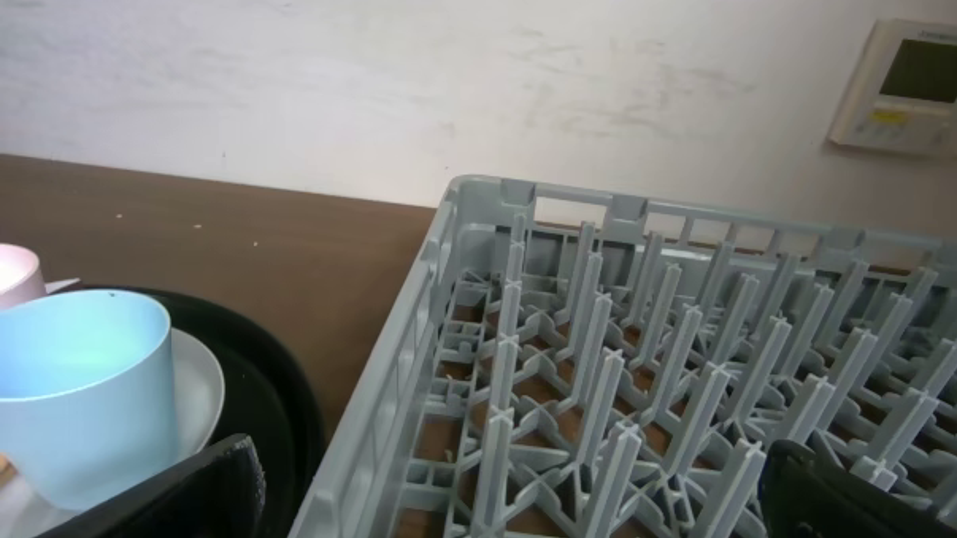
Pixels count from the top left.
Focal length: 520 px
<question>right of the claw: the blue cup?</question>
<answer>No</answer>
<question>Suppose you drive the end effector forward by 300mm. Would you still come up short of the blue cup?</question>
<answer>No</answer>
